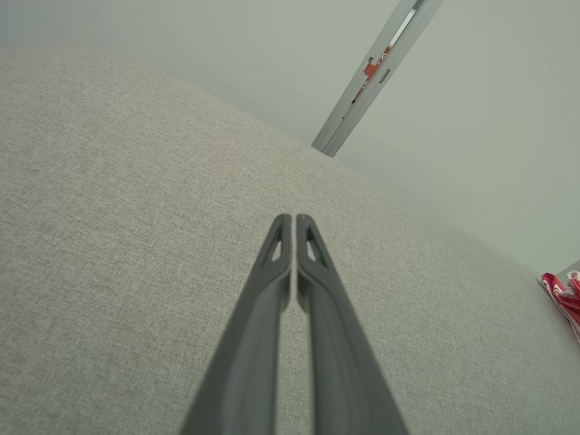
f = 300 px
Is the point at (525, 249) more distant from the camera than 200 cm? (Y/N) N
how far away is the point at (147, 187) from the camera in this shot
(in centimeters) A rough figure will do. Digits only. 24
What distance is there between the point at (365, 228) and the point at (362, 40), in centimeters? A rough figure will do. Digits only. 52
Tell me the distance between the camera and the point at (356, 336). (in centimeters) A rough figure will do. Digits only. 6
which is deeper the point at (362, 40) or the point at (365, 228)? point at (362, 40)
